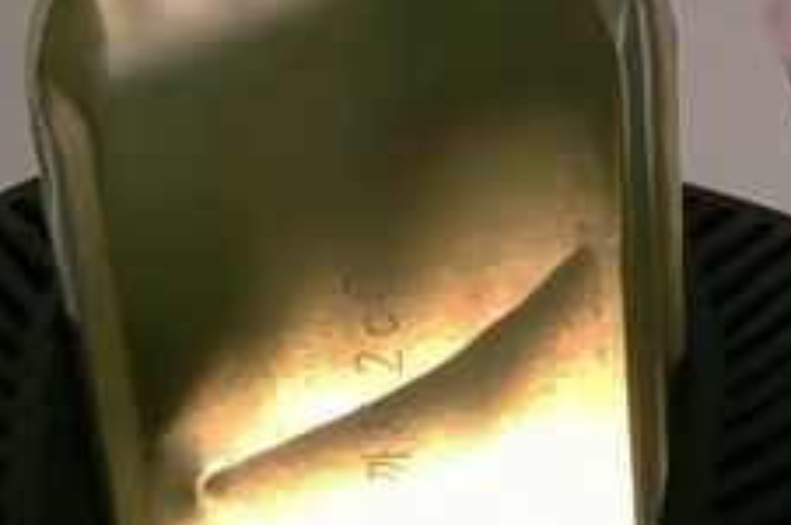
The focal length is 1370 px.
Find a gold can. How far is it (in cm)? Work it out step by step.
Position in the image: (348, 71)
Endpoints: (88, 373), (679, 347)
Span in pixels = √((679 - 88)² + (373 - 347)²) = 592 px
True span ≈ 4.6 cm
Depth = focal length · true span / span in pixels = 1370 · 4.6 / 592 = 10.6 cm
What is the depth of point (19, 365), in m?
0.103
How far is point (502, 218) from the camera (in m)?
0.102
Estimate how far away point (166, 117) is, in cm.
10.1
